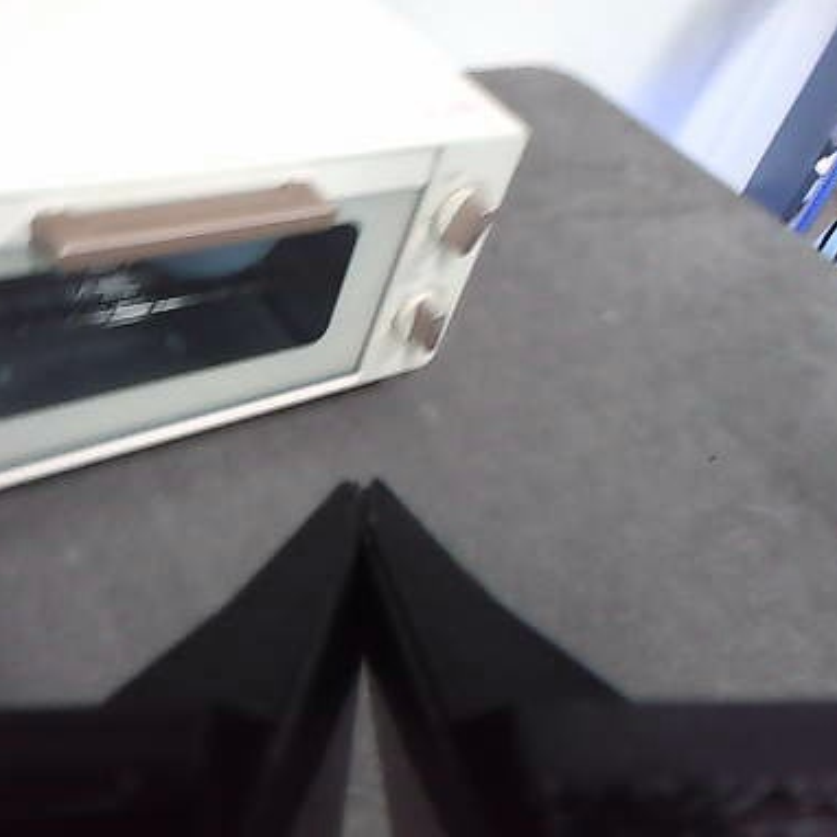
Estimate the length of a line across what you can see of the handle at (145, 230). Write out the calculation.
Actual size ≈ 13.2 cm
Opposite edges: (34, 244), (334, 207)
Size in pixels = √((334 − 34)² + (244 − 207)²) = 302 px
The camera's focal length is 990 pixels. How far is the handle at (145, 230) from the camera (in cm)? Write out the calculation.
Depth = focal length × actual size / size in pixels = 990 × 13.2 / 302 = 43.3 cm
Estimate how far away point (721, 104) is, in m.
1.40
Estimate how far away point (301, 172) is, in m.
0.45
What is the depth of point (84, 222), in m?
0.39
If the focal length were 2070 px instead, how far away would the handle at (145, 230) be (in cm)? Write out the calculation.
Depth = focal length × actual size / size in pixels = 2070 × 13.2 / 302 = 90.5 cm
